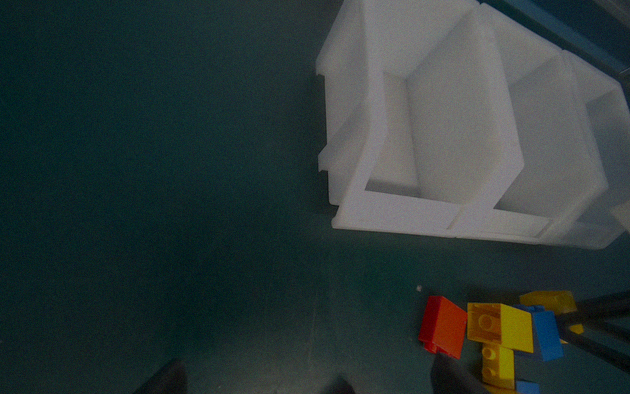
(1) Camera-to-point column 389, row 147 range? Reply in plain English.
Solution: Around 245 millimetres.
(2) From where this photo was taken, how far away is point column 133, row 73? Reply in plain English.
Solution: It's about 173 millimetres away.
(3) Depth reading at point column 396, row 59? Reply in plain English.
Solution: 257 millimetres, roughly.
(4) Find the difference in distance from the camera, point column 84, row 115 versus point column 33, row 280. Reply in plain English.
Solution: Something like 32 millimetres.
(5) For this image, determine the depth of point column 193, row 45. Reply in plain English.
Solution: About 196 millimetres from the camera.
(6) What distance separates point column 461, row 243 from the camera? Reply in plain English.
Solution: That's 253 millimetres.
